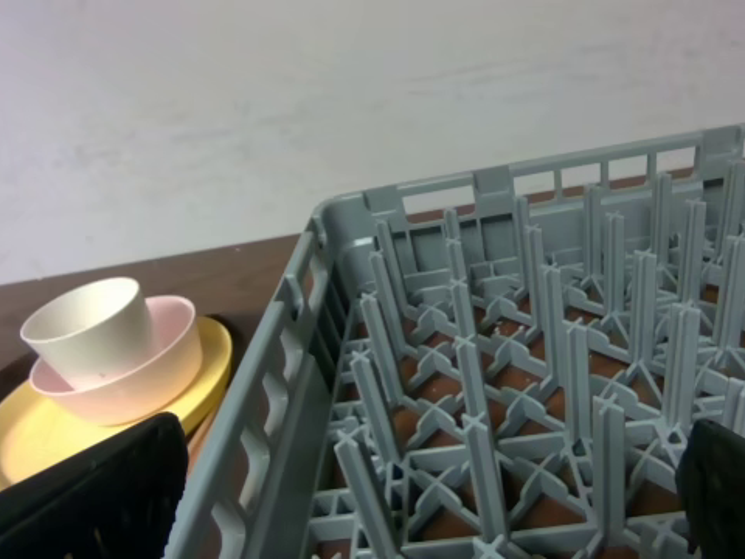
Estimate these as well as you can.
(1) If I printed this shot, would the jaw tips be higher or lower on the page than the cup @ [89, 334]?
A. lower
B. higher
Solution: A
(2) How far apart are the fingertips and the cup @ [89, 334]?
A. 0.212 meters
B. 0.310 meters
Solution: B
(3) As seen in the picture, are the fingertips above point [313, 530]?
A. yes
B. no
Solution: A
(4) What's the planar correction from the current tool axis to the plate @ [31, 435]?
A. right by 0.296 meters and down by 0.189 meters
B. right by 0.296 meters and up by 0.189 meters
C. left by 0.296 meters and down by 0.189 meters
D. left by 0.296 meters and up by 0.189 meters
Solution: C
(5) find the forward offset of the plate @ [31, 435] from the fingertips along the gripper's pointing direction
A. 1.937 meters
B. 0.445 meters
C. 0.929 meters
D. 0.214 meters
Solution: D
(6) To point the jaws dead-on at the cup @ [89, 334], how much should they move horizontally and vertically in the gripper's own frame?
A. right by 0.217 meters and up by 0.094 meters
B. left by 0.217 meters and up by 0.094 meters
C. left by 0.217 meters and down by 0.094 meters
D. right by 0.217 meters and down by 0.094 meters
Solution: C
